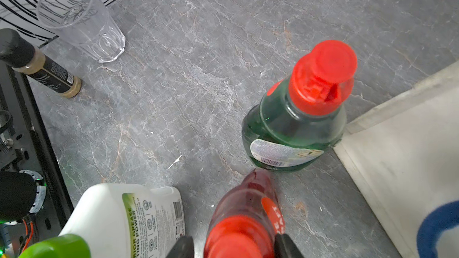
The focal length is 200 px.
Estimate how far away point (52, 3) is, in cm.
29.3
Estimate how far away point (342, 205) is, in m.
0.26
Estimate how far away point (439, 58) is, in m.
0.30
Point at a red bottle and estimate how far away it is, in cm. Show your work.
Pixel: (247, 221)
Edges: (208, 230), (273, 248)
Span in pixels = √((273 - 208)² + (248 - 230)²) = 67 px
Actual span ≈ 2.8 cm
Depth = focal length · actual span / span in pixels = 200 · 2.8 / 67 = 8.4 cm
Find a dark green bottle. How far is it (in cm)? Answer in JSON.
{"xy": [295, 125], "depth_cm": 12.2}
